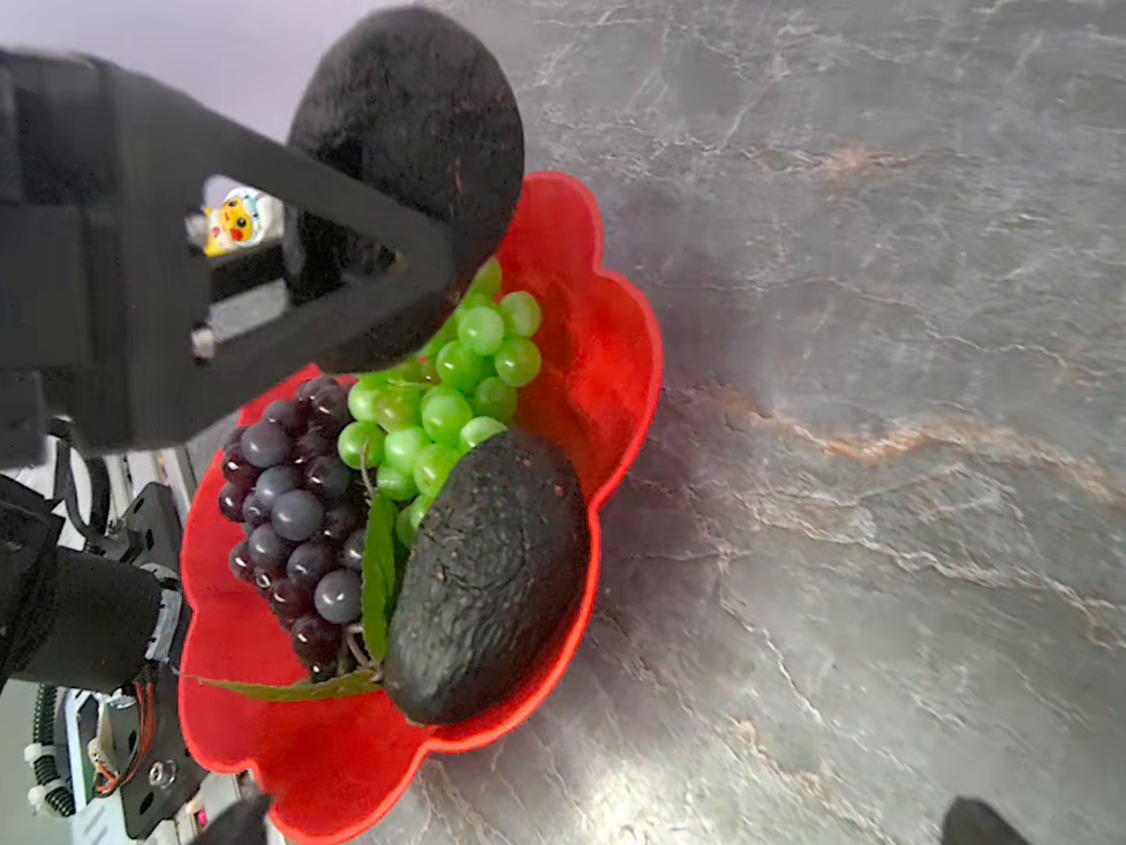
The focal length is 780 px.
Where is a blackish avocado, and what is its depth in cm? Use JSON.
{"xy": [503, 547], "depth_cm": 23.3}
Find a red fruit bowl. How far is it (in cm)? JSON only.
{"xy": [333, 757], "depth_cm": 28.6}
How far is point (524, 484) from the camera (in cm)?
23.9
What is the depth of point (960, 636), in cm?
21.8
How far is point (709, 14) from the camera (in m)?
0.386
